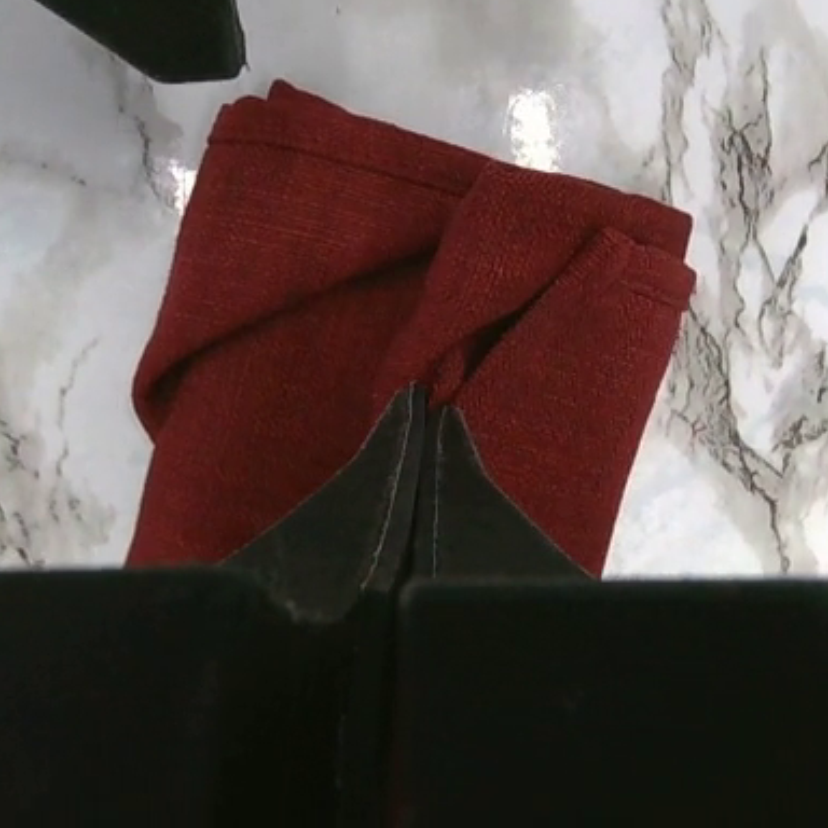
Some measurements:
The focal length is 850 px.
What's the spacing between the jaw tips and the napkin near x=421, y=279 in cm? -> 4.4 cm.
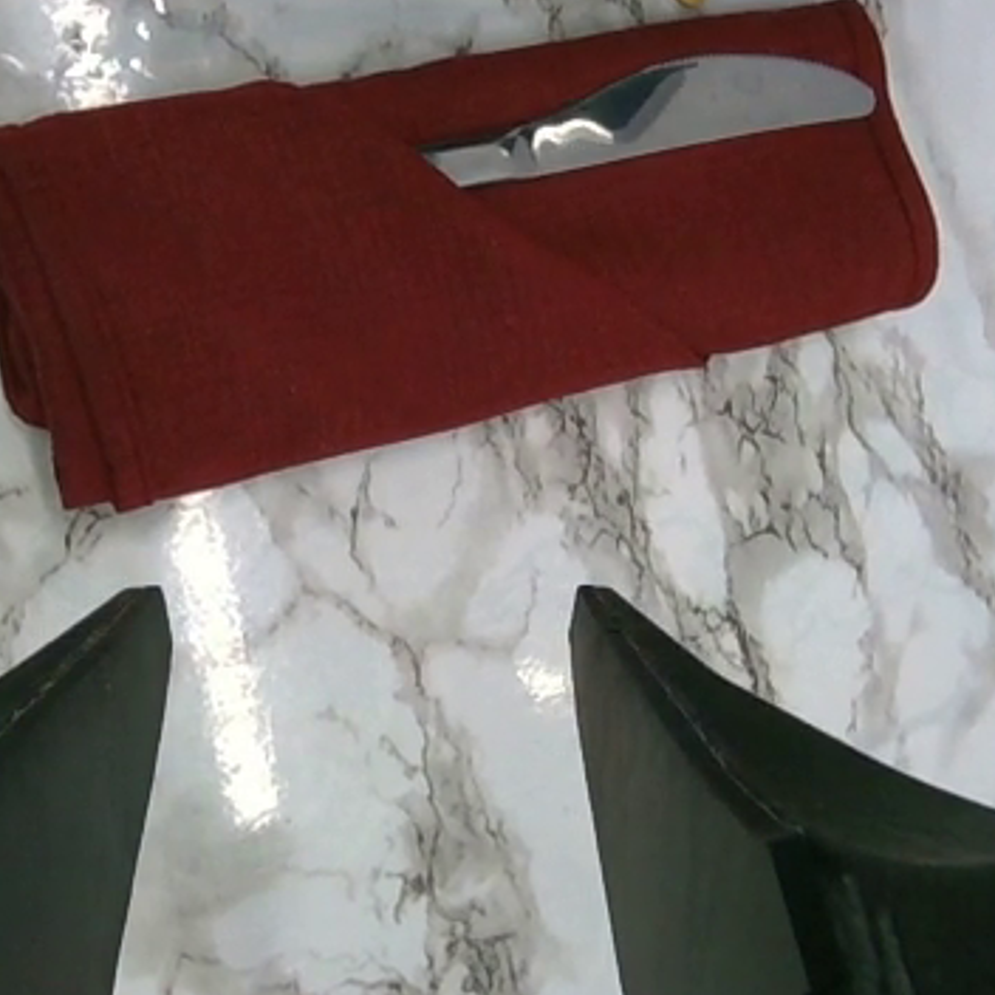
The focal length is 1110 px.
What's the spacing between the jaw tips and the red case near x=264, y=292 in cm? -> 11.9 cm.
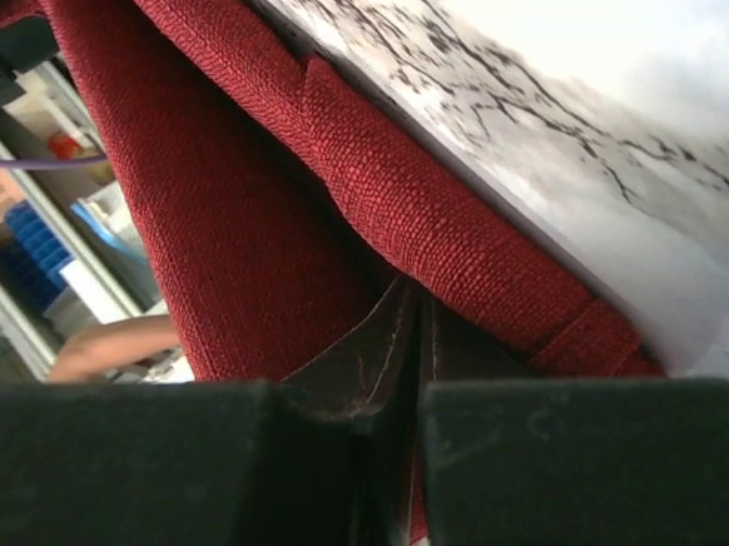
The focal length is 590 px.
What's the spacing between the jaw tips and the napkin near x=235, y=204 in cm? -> 5.0 cm.
